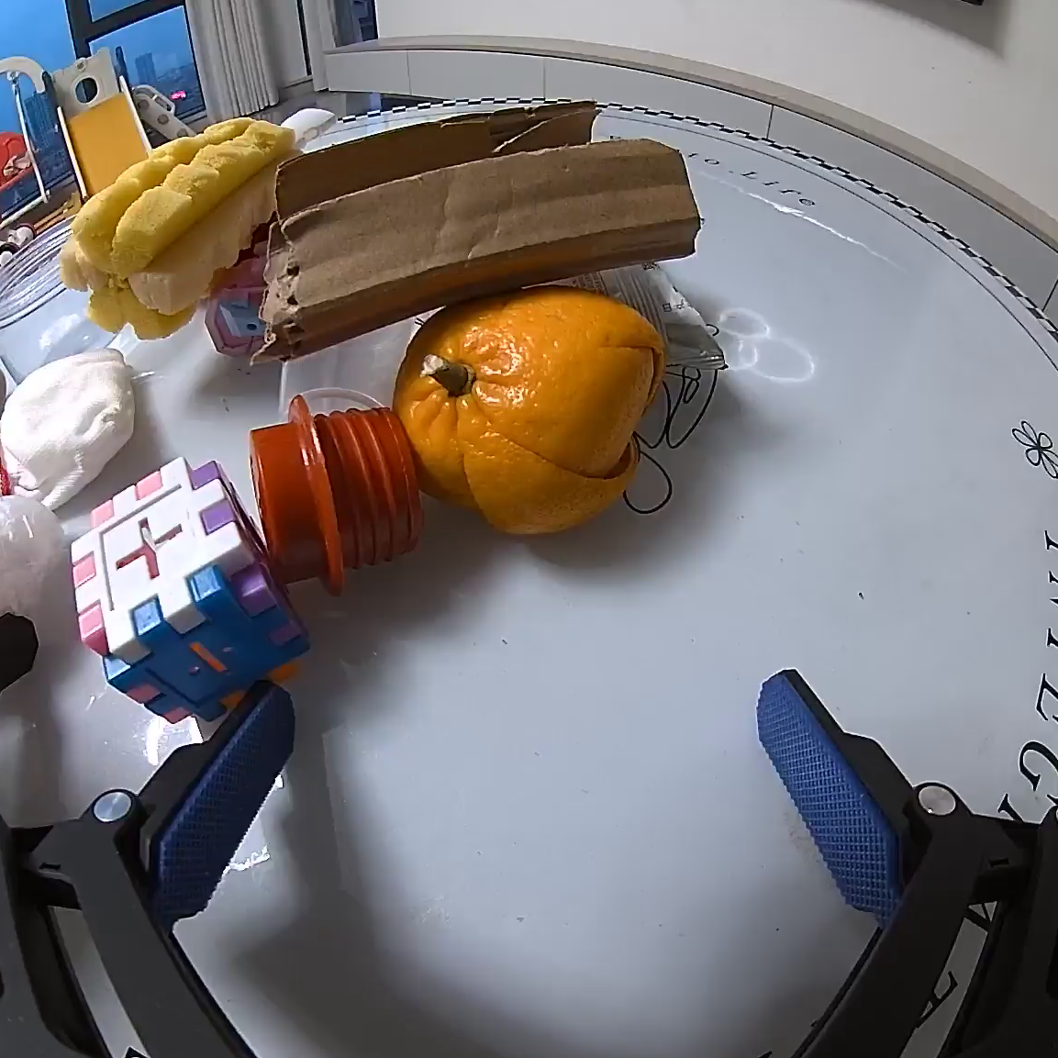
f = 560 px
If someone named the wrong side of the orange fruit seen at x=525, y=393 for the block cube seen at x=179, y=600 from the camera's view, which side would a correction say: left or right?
left
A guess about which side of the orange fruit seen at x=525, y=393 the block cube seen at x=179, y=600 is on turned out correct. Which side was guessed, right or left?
left
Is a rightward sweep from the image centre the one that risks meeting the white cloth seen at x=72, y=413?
no
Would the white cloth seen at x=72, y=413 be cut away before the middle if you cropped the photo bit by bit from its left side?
yes
